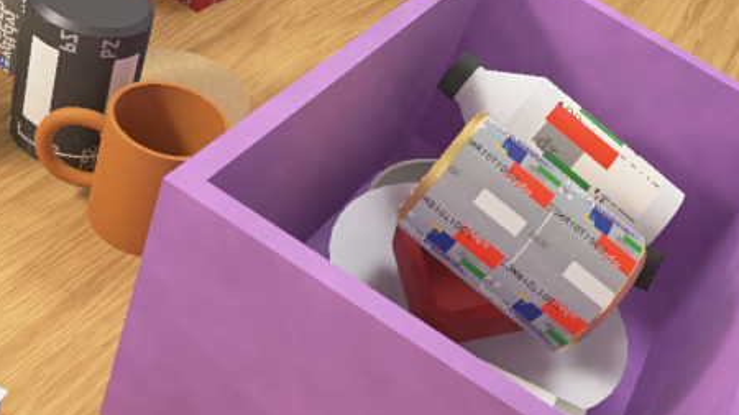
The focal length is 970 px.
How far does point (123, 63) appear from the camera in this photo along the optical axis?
1.899ft

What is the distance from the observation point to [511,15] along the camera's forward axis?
69.2 cm

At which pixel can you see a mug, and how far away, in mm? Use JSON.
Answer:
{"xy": [127, 163], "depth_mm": 548}

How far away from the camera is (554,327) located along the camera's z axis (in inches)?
18.52

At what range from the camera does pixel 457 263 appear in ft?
1.573

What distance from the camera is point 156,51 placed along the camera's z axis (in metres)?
0.740

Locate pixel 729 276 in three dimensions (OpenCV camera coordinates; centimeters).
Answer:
(21.6, 4.1, 57.8)

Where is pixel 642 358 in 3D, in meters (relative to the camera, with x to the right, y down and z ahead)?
(0.192, 0.106, 0.675)

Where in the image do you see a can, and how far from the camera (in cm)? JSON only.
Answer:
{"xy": [523, 233], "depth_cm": 46.0}

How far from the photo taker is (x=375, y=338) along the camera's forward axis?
15.10 inches

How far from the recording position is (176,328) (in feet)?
1.434

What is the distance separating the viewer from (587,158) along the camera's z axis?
1.879 ft
